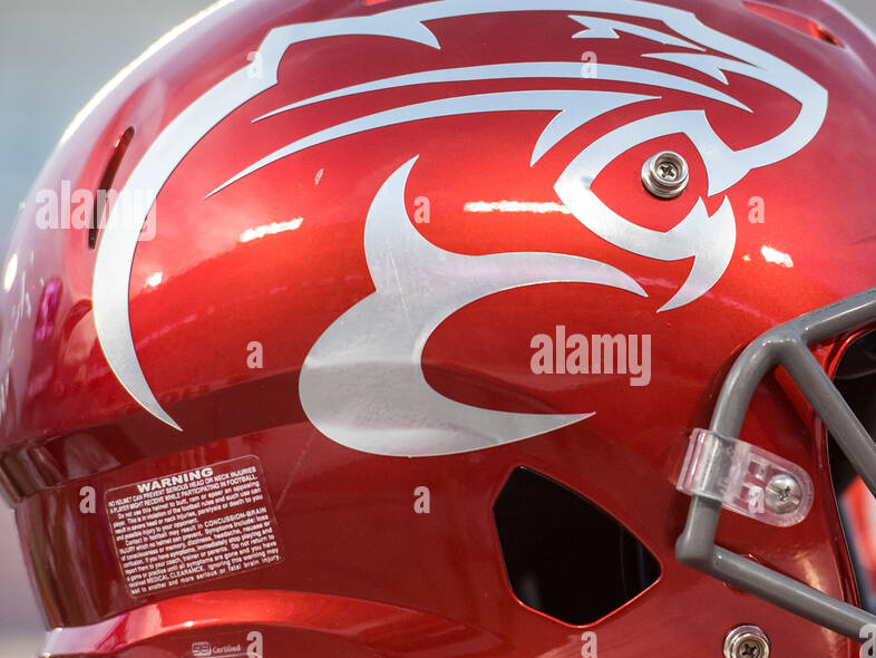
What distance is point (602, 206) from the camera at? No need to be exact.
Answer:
61 cm
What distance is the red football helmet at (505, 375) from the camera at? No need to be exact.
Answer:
60 cm
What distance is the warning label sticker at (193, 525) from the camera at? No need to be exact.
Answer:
61 cm
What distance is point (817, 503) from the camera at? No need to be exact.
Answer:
61 cm
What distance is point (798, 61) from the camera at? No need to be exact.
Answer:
64 cm
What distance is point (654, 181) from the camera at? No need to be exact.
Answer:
61 cm
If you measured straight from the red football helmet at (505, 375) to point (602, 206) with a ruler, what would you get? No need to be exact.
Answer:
6 cm
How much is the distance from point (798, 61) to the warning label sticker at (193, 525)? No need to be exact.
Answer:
23 cm
